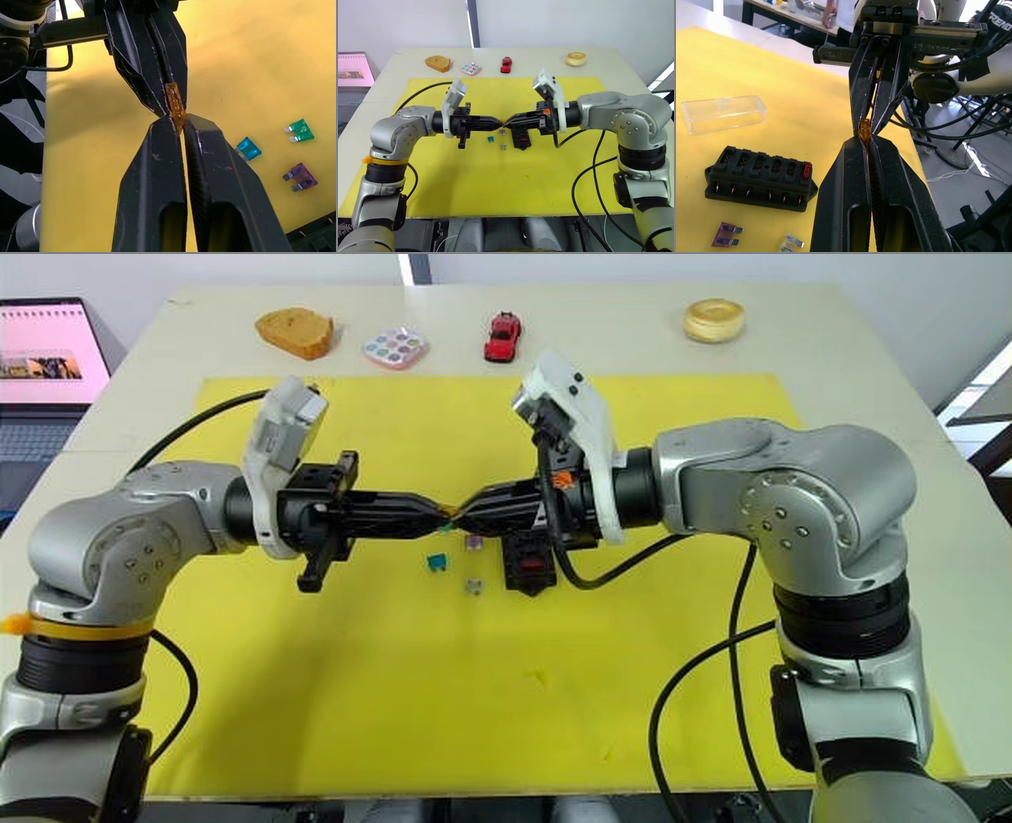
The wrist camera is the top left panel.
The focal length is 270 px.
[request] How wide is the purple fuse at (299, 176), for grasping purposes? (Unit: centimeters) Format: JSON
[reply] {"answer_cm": 1.7}
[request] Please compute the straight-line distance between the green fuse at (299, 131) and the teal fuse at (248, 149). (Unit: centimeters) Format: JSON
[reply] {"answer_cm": 4.6}
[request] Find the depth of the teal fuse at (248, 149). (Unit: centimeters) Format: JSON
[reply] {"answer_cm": 22.0}
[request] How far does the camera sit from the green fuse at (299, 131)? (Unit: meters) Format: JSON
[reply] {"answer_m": 0.221}
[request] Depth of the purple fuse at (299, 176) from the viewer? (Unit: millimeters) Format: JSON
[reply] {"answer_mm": 199}
